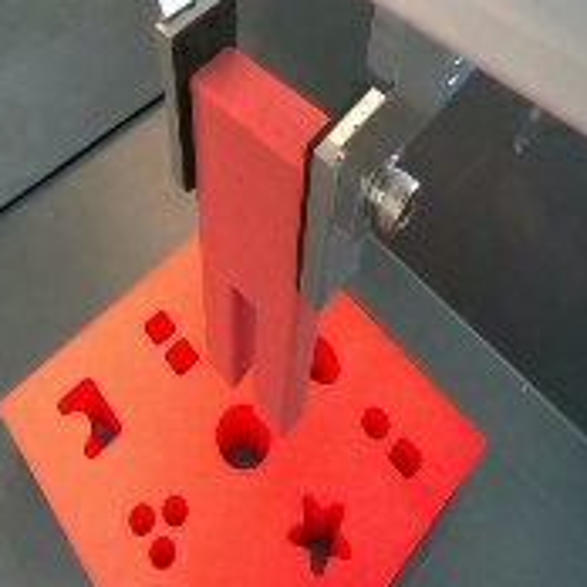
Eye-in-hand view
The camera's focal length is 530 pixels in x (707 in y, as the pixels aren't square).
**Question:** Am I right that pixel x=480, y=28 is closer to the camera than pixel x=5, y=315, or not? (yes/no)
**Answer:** Yes.

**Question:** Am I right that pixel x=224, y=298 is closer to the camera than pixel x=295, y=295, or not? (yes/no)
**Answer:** No.

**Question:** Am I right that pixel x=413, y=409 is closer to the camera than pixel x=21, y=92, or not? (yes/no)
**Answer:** Yes.

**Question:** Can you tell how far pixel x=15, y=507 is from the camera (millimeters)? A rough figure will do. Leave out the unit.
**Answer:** 339

